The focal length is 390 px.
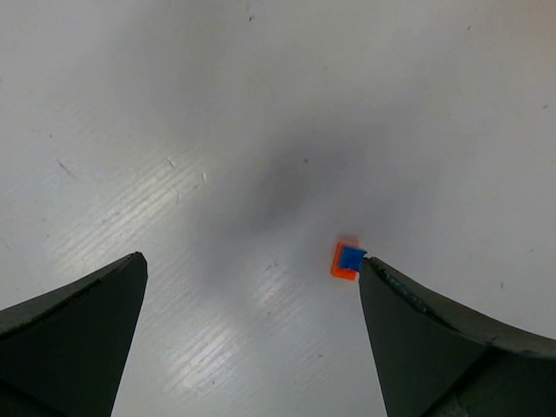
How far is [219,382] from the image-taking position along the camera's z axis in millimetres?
280

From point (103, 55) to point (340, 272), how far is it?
216 mm

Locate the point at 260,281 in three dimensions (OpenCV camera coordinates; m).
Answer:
(-0.012, 0.052, 0.278)

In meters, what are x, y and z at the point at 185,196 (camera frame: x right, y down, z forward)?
(-0.063, -0.008, 0.268)

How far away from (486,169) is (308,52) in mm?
156

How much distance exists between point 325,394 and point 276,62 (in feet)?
0.793

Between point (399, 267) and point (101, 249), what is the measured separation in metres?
0.212

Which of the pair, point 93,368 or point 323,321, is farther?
point 323,321

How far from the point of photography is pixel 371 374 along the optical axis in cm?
29.3

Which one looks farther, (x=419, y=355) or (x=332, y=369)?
(x=332, y=369)

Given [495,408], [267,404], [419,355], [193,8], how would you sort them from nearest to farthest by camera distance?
[495,408] → [419,355] → [193,8] → [267,404]

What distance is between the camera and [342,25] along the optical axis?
0.891 feet

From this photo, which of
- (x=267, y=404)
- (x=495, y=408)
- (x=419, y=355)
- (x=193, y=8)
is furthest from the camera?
(x=267, y=404)

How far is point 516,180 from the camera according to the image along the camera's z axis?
29.5 centimetres

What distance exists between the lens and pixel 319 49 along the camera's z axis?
0.271 metres

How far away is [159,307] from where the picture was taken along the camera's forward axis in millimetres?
271

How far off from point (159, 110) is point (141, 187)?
0.053 m

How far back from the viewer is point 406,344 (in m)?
0.101

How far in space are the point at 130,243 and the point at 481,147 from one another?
0.853 ft

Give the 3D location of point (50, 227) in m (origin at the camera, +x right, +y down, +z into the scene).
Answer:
(-0.154, 0.013, 0.259)

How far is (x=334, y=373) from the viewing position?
289 millimetres

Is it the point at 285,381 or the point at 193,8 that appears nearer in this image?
the point at 193,8

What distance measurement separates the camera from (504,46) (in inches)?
11.28
